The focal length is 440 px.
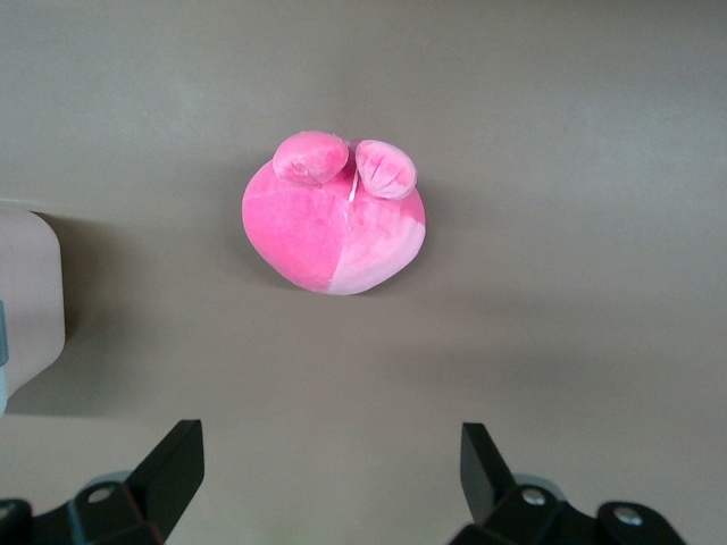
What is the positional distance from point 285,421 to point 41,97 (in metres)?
0.474

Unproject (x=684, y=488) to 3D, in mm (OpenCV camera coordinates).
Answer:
(444, 300, 609)

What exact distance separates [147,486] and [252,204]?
1.094ft

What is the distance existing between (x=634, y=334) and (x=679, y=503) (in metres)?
0.270

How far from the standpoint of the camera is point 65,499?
23.12 inches

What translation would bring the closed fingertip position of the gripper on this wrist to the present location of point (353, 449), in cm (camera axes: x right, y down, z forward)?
(-0.6, 17.2, 41.8)

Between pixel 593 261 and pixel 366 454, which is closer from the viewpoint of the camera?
pixel 593 261

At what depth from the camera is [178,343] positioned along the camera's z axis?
0.547 meters

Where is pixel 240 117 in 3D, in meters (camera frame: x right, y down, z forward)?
(-0.142, -0.177, 0.494)

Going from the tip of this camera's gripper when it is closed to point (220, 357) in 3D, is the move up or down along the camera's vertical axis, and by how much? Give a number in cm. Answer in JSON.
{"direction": "down", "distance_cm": 4.4}

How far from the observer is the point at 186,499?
0.457 ft

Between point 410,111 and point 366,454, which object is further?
point 366,454

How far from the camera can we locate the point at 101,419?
56.5cm

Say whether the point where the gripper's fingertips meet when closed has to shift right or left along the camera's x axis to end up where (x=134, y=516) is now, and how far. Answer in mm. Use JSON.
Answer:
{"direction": "left", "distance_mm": 42}

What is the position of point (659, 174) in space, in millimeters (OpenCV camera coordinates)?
(349, -119, 519)

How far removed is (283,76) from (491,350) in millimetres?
411

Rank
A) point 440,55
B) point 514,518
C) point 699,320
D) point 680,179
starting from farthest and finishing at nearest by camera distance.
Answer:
point 699,320 → point 680,179 → point 440,55 → point 514,518

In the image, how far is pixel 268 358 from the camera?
21.79 inches

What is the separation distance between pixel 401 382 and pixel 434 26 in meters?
0.421

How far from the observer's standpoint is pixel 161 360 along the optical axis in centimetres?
55.1

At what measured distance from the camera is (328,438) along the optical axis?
57.8 centimetres

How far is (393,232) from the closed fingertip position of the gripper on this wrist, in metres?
0.262

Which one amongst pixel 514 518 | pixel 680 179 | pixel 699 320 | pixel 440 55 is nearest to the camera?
pixel 514 518

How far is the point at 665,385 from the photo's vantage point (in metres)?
0.576

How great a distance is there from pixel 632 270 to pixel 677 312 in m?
0.086

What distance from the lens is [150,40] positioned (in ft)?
1.559
